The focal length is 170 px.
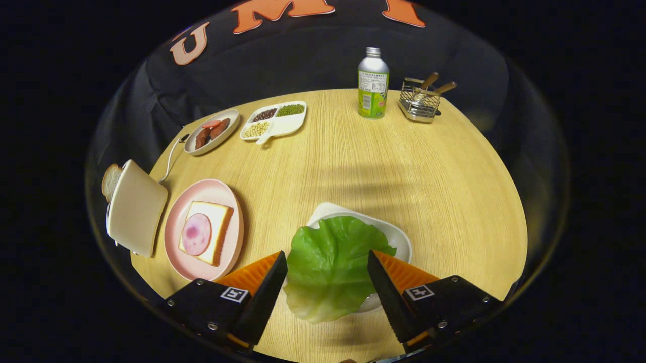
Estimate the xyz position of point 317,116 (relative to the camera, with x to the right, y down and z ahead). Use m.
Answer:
(-0.024, -0.199, 0.367)

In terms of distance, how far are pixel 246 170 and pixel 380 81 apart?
1.083ft

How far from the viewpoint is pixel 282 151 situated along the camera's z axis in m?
0.313

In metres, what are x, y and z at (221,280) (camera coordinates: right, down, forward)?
(-0.073, 0.073, 0.079)

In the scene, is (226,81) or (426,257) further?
(226,81)

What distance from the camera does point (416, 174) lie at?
0.248 meters

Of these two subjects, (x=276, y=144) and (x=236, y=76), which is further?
(x=236, y=76)

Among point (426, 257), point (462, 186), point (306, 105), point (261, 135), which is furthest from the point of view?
point (306, 105)

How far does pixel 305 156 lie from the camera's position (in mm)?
297

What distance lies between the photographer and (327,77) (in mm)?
488

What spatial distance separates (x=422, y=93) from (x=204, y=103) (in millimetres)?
1005

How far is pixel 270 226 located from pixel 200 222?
0.416 ft

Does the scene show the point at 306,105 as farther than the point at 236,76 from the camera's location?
No

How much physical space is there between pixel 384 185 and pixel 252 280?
0.222 m

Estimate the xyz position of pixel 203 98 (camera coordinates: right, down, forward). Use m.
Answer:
(-0.672, -0.561, 0.567)

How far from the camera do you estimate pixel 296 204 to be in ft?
0.795

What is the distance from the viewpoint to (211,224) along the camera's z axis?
207 millimetres

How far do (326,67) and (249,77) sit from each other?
33.0 cm

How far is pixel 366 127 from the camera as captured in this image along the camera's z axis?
1.063ft

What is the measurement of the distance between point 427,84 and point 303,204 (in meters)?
0.346

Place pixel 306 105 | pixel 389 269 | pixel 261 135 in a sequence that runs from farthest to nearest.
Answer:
pixel 306 105, pixel 261 135, pixel 389 269

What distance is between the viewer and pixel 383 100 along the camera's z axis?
290 millimetres

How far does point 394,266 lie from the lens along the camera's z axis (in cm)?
10.6
